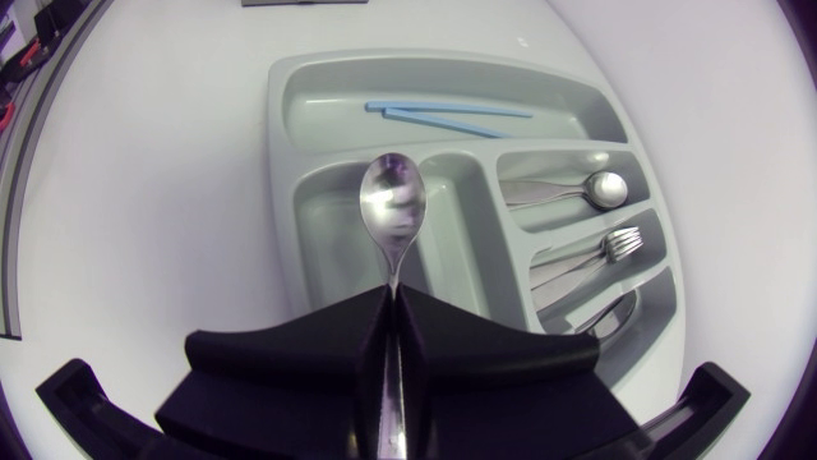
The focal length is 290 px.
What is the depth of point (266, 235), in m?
0.158
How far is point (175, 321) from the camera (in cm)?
12.4
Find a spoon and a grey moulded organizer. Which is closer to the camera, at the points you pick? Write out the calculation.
Spoon: pixel (392, 189), depth ≈ 10.9 cm
Grey moulded organizer: pixel (483, 242), depth ≈ 16.9 cm
Depths: 10.9 < 16.9
Closer to the camera: spoon
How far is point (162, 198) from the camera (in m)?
0.142
